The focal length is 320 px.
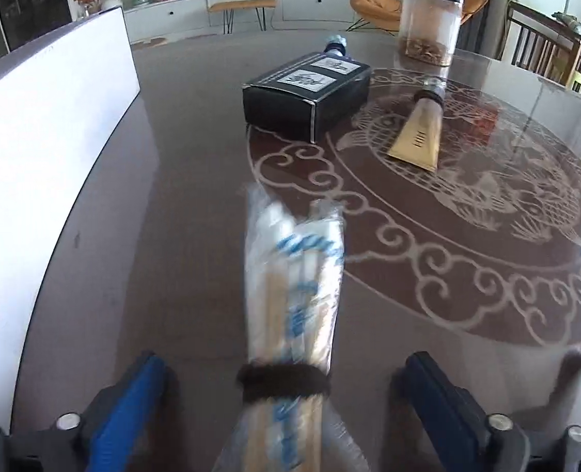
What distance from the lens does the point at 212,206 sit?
0.173 meters

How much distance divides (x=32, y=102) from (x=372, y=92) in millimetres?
277

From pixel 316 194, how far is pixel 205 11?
9.024 feet

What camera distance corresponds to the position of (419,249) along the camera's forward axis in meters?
0.156

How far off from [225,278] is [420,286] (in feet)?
0.301

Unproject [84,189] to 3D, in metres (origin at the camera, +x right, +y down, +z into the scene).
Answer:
(-0.143, -0.036, 0.188)

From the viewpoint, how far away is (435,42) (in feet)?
1.164

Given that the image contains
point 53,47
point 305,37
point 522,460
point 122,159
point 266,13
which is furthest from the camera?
point 266,13

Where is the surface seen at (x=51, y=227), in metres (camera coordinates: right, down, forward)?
(-0.141, -0.009, 0.151)

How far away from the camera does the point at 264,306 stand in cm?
9.8

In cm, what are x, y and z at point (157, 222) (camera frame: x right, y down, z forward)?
(-7.3, -0.9, 16.6)

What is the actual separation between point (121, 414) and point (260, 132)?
7.80 inches

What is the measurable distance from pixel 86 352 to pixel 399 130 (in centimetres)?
25.2

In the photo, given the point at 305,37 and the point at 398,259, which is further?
the point at 305,37

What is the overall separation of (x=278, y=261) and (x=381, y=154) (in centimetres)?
14.0

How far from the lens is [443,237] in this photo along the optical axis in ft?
0.530

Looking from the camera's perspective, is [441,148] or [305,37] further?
[305,37]

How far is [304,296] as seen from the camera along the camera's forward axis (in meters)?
0.099

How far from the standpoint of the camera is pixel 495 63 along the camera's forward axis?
0.449 meters

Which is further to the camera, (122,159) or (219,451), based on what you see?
(122,159)

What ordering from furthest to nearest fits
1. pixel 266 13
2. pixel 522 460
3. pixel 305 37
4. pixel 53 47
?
pixel 266 13, pixel 305 37, pixel 53 47, pixel 522 460

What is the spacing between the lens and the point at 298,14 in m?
2.208

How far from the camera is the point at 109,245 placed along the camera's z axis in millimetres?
155
